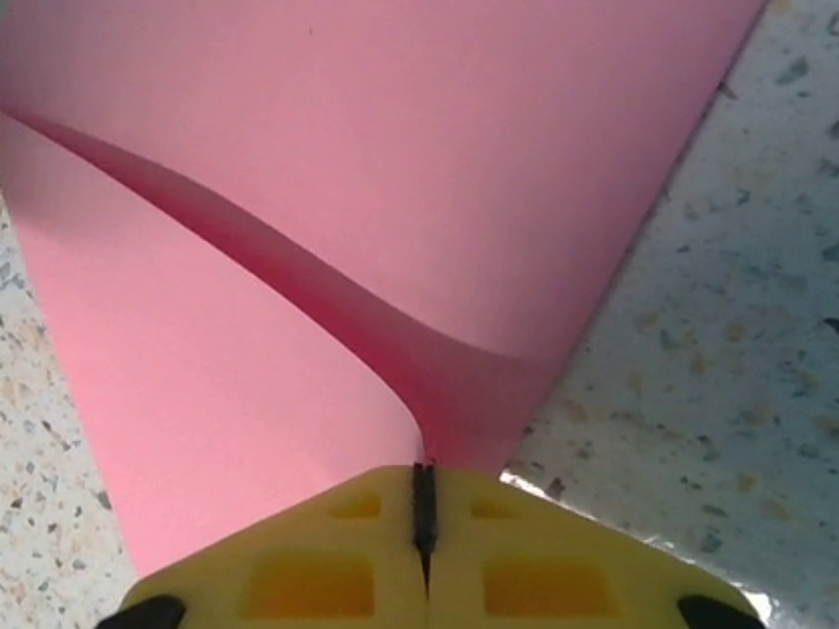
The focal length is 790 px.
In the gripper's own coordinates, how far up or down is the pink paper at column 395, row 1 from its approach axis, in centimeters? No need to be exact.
Shift 5 centimeters up.

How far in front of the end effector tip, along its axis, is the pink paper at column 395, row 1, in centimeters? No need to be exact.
4 centimeters more.

